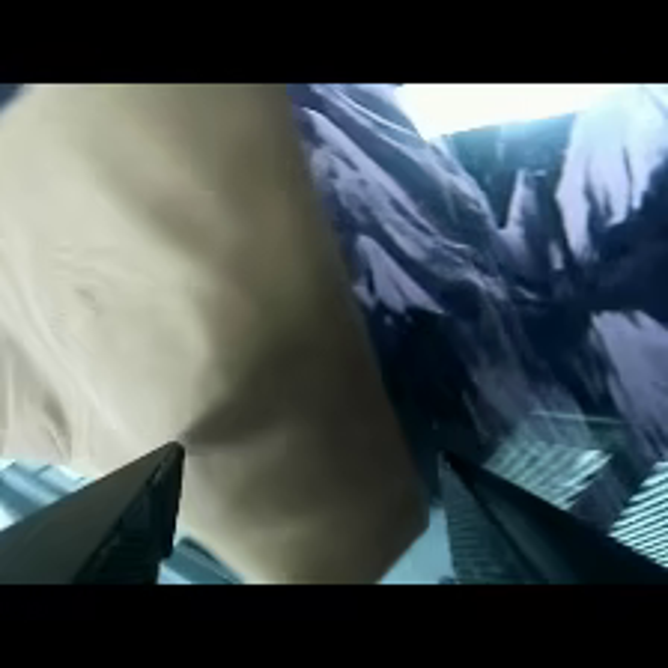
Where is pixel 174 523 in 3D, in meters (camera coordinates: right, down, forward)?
(-0.027, 0.036, 0.161)

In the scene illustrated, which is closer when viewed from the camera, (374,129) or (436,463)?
(374,129)

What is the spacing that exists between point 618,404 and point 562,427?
20 millimetres

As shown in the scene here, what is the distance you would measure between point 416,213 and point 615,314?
53mm

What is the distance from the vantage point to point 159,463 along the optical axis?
0.148 m

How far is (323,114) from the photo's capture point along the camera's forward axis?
0.174m

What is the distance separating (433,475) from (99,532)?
0.138m

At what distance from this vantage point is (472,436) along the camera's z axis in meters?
0.200

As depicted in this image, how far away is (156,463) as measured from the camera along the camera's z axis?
0.147 m

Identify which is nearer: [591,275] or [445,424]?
[591,275]

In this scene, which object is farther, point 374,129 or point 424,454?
point 424,454

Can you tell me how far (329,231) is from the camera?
0.198 meters

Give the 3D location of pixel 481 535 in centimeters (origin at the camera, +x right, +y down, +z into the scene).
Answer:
(3.8, 3.3, 13.8)

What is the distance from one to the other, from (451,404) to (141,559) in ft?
0.337

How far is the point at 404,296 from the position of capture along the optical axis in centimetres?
19.0

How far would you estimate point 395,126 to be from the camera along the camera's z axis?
0.160m

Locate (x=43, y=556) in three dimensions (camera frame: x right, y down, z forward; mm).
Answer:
(-37, 28, 102)

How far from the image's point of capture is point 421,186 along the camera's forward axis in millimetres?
163

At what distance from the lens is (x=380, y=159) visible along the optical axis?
6.64 inches

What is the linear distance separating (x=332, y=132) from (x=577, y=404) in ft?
0.298
